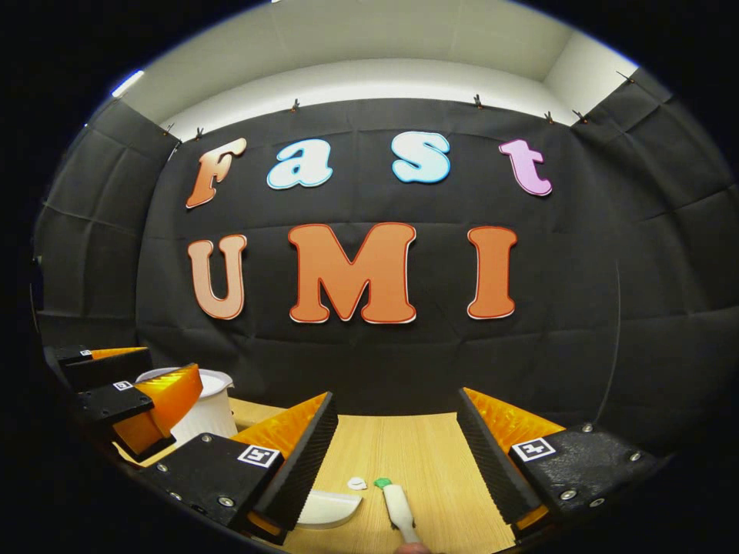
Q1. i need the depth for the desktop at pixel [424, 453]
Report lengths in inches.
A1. About 17 in.

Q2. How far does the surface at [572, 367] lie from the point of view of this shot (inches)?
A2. About 23 in.

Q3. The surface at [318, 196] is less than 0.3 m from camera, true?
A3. No.

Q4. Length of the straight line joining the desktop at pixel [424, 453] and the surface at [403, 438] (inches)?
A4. About 4 in.

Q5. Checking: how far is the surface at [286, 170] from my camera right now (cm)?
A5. About 68 cm.

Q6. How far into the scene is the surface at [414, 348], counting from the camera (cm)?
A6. About 64 cm.

